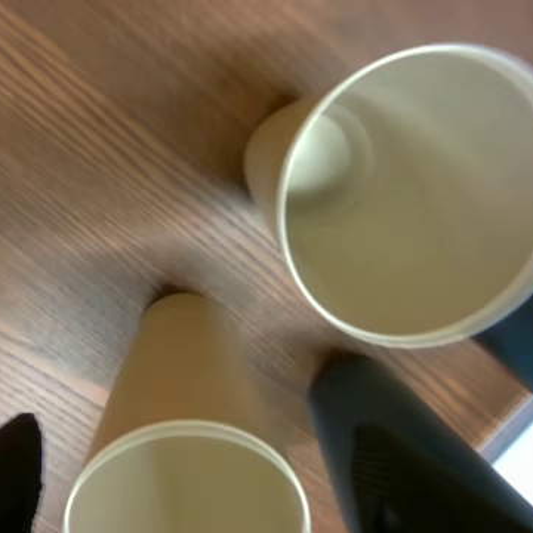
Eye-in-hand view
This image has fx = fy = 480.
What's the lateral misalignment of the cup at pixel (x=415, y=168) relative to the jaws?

right: 10.0 cm

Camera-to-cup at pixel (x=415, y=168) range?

~22.4 cm

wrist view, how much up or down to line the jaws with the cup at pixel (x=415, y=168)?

up: 1.6 cm

